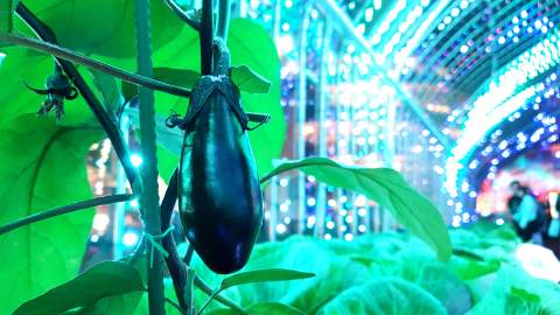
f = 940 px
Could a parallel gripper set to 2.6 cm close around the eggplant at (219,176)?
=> nope
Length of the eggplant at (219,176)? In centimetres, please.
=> My estimate is 14.7 cm.
